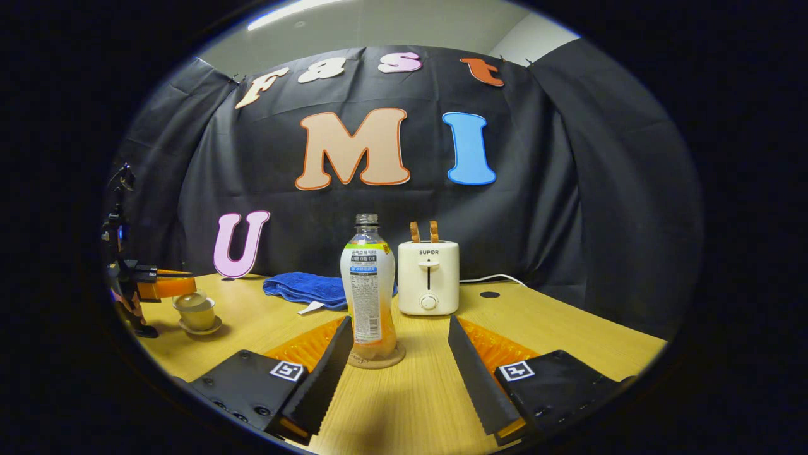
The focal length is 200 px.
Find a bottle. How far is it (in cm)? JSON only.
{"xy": [366, 261], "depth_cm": 20.7}
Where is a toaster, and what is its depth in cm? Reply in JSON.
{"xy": [427, 267], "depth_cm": 38.2}
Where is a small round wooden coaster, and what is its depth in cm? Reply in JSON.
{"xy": [360, 362], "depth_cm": 21.1}
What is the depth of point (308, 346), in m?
0.09
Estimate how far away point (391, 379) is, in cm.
18.4
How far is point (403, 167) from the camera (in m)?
0.60
